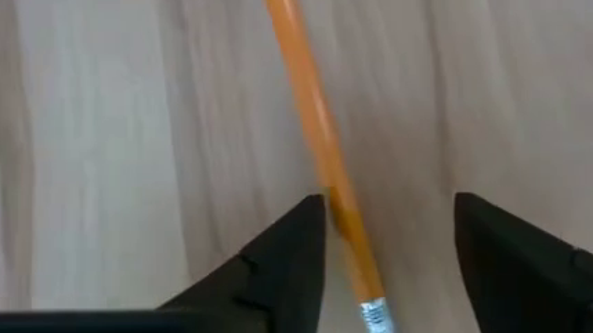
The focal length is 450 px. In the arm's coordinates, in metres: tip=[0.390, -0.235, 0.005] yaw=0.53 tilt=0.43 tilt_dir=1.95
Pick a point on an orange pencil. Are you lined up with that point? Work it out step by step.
Orange pencil: at (300, 71)
Spot straight below the gripper: (380, 204)
Error right in the image ≈ -0.021 m
Error up in the image ≈ 0.035 m
Image right, in the arm's axes = (cos(yaw), sin(yaw)) = (cos(0.53), sin(0.53)) = (0.863, 0.506)
Image up, in the arm's axes = (-sin(yaw), cos(yaw)) = (-0.506, 0.863)
Move = error right × image right + error up × image up = -0.021 × (0.863, 0.506) + 0.035 × (-0.506, 0.863) = (-0.036, 0.020) m
New position = tip + move = (0.390, -0.235) + (-0.036, 0.020) = (0.354, -0.215) m
Length of the move = √((-0.036)² + 0.020²) = 0.041 m
Lined up (within 0.02 m)? 0.041 ≥ 0.02, so no
